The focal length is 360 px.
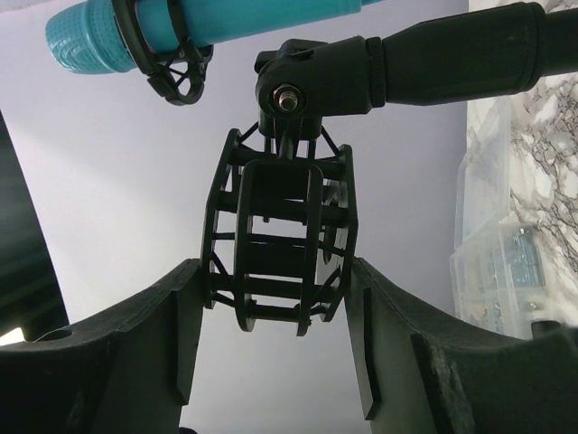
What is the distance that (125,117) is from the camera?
700 mm

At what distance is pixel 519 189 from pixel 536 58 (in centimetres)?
31.1

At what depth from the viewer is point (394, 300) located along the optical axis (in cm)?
9.4

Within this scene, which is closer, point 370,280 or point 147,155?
point 370,280

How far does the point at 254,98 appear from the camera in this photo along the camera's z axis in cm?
64.0

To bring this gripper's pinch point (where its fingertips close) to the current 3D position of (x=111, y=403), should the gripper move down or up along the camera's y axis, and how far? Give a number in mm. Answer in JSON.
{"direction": "down", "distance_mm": 17}

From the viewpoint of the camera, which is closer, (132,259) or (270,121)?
(270,121)

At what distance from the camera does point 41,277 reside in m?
1.984

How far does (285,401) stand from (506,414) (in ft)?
2.836

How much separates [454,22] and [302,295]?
0.102 m

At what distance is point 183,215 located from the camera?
73.3 cm

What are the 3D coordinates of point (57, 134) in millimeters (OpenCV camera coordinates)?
(-497, -179, 744)

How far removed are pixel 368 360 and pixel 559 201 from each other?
27.6 cm

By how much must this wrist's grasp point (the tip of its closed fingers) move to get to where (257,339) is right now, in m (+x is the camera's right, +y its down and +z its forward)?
(-0.068, 0.246, 0.631)

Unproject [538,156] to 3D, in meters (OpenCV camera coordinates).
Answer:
(0.228, -0.057, 0.324)

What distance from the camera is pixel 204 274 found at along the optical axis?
0.132 metres

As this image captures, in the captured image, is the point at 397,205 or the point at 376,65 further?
the point at 397,205

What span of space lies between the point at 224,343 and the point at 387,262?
0.410 meters

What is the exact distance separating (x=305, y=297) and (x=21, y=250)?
2254 mm

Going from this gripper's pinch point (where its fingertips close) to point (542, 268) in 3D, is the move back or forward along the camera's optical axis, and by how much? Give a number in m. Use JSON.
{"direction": "forward", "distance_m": 0.179}

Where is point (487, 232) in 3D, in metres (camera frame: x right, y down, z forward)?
(0.235, 0.017, 0.422)

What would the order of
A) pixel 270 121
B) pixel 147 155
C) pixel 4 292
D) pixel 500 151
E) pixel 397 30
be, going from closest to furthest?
pixel 270 121, pixel 500 151, pixel 397 30, pixel 147 155, pixel 4 292

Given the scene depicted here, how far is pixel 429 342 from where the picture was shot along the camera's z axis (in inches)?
2.51

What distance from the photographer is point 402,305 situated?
0.296 ft

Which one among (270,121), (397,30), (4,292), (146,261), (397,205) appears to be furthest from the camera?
(4,292)

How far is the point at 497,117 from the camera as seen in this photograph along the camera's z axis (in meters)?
0.409

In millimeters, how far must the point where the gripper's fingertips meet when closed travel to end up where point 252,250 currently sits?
26
